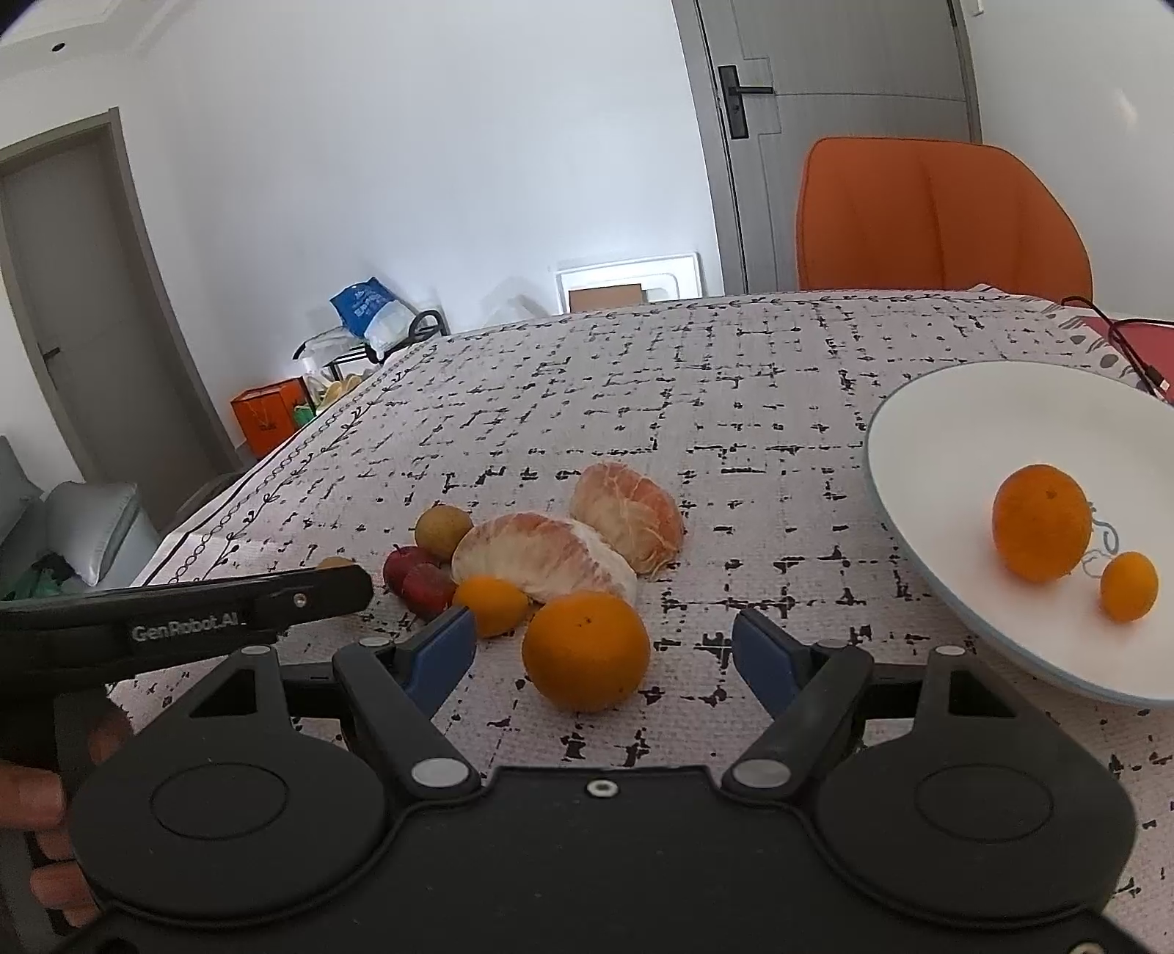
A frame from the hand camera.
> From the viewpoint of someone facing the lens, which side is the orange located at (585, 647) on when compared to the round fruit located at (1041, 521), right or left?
right
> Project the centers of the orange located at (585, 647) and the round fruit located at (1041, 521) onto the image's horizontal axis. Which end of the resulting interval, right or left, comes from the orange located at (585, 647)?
left
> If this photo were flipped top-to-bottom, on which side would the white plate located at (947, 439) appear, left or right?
right
